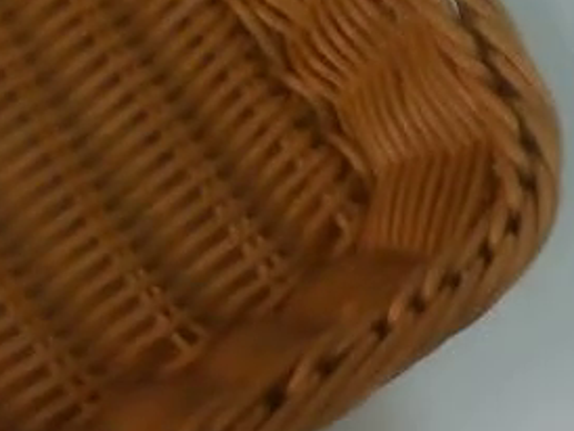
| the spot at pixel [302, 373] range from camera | 22.8 centimeters. |
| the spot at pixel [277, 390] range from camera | 22.9 centimeters. |
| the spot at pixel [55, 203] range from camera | 29.1 centimeters. |
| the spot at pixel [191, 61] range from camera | 30.0 centimeters. |
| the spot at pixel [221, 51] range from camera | 30.1 centimeters. |
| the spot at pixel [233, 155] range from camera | 29.4 centimeters. |
